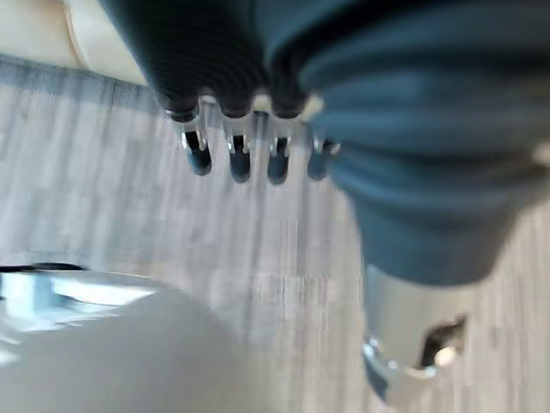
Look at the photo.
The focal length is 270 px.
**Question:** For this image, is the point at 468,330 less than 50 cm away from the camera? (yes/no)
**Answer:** no

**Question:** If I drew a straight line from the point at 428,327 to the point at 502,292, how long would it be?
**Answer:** ~96.1 cm

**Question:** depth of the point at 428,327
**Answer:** ~7.7 cm

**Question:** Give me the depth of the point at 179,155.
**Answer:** ~61.3 cm

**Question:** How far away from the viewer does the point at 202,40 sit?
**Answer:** ~5.7 cm

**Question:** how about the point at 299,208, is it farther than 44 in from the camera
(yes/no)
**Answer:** no

